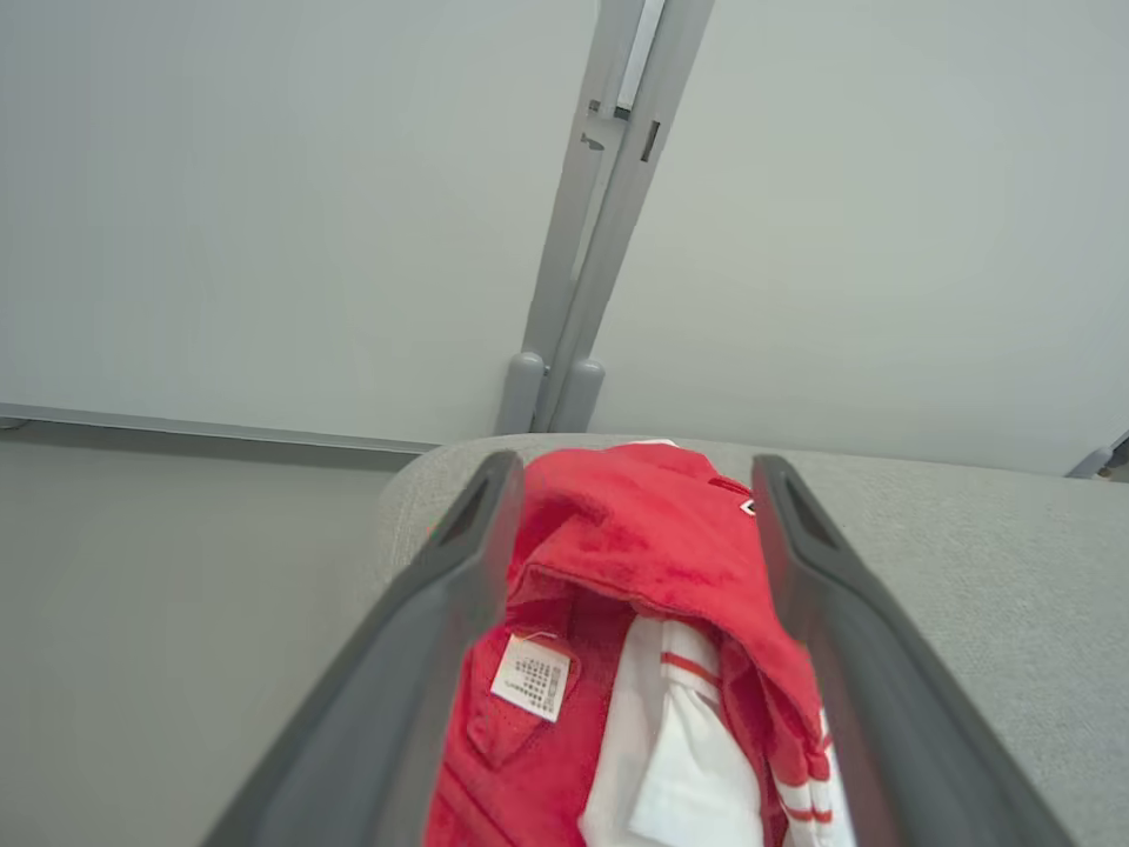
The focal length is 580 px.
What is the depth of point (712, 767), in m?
0.184
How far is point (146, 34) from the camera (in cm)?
40.0
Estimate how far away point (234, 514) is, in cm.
63.9
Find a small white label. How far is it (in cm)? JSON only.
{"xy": [532, 675], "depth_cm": 21.0}
